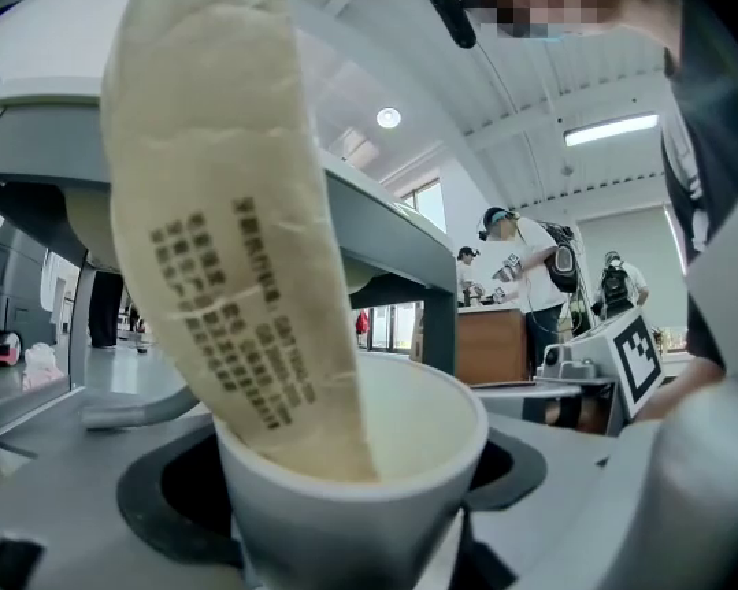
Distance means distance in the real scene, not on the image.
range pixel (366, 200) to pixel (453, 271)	0.22 meters
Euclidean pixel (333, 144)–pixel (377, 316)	4.87 meters
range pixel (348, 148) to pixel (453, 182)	2.82 meters
